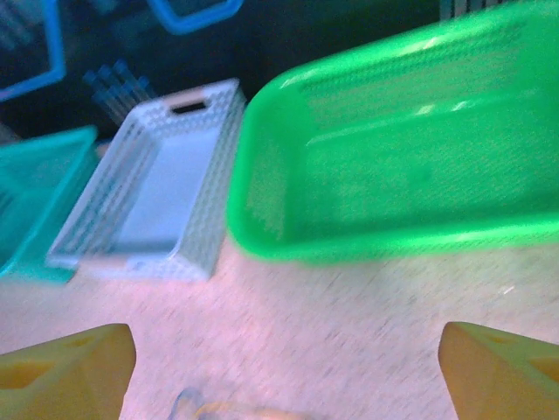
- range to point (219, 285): 41.3 centimeters.
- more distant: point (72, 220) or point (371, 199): Point (72, 220).
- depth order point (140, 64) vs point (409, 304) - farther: Point (140, 64).
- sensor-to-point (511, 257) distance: 31.1 centimeters.
